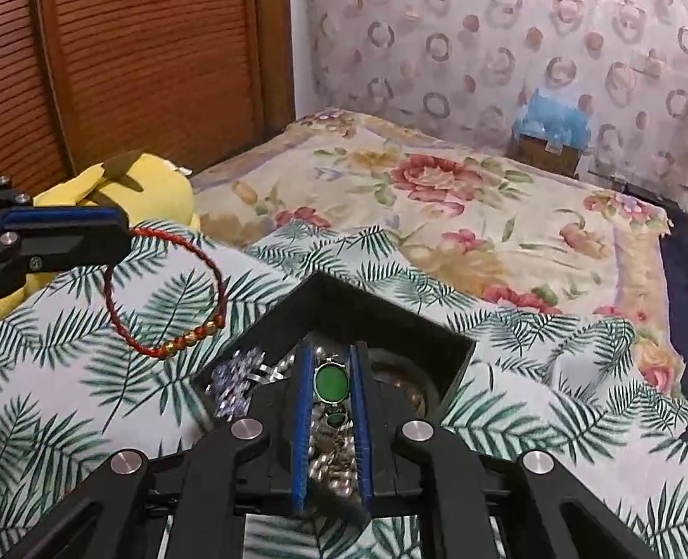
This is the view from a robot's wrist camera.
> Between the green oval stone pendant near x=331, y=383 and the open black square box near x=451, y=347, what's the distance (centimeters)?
14.1 cm.
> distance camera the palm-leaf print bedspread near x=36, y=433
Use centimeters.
22.6 cm.
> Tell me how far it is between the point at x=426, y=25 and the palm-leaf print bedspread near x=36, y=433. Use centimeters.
211.0 cm.
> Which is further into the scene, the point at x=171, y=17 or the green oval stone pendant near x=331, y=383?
The point at x=171, y=17.
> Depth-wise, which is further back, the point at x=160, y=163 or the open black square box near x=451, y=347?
The point at x=160, y=163.
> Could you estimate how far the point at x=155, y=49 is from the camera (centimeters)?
82.0 cm.
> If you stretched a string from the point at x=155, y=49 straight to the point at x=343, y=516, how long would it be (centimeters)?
109.4 cm.
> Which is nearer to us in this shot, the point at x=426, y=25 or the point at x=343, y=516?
The point at x=343, y=516.
